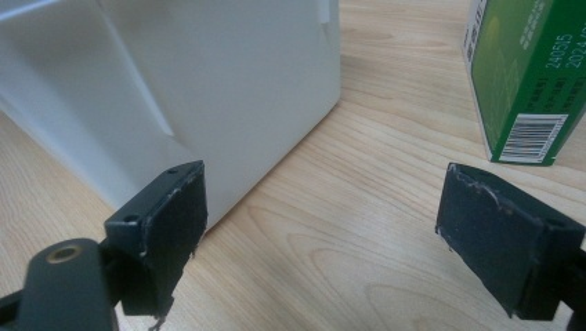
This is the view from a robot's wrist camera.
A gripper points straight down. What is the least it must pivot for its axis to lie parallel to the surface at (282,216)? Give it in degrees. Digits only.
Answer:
90
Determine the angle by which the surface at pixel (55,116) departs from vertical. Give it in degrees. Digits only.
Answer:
6
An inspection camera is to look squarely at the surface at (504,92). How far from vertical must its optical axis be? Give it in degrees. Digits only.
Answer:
88
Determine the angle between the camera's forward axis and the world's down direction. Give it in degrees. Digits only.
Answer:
45
